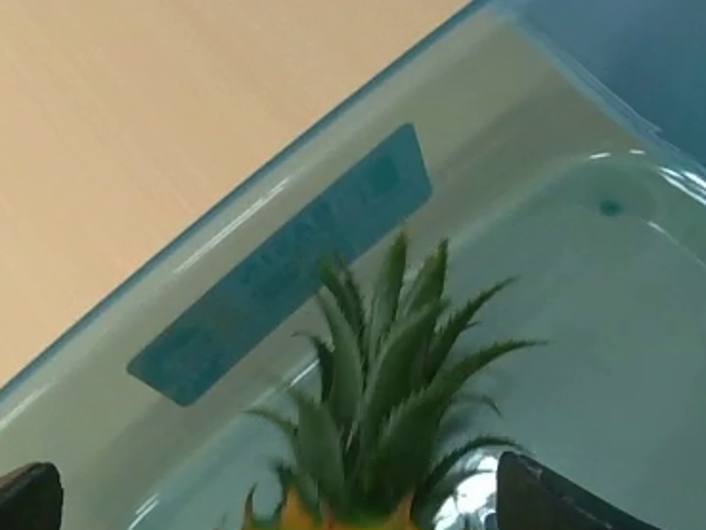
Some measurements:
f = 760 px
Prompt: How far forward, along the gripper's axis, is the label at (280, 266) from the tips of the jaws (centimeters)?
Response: 11.4 cm.

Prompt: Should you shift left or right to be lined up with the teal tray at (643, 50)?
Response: Right.

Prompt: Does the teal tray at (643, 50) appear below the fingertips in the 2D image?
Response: No.

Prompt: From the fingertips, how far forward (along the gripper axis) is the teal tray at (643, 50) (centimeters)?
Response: 17.4 cm.

